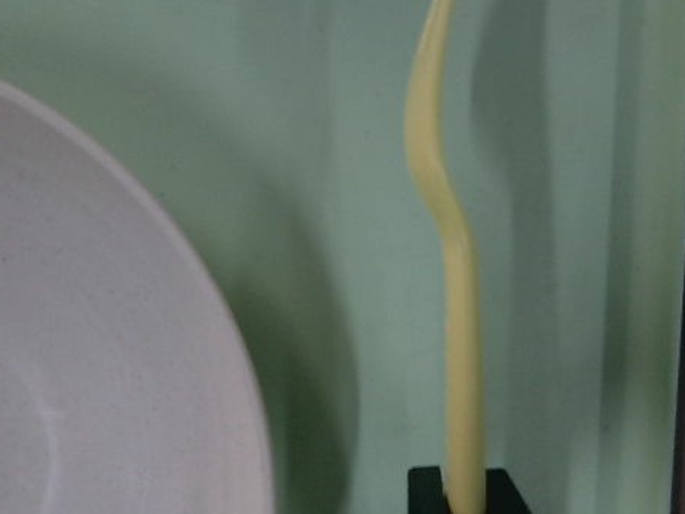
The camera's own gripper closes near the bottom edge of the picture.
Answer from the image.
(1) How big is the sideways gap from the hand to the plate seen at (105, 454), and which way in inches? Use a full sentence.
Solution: Centering the tool tip on the plate calls for a sideways translation of 3.6 inches left.
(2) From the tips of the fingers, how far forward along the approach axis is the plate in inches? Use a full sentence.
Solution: In the gripper's forward direction, the gap from the tips to the plate measures 0.7 inches.
